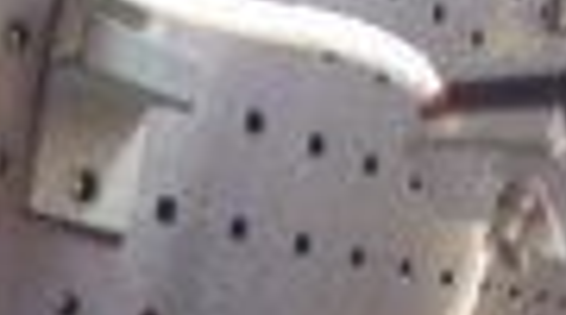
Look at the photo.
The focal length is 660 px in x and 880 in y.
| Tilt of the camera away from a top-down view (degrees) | 36 |
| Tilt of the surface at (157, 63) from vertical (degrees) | 87 |
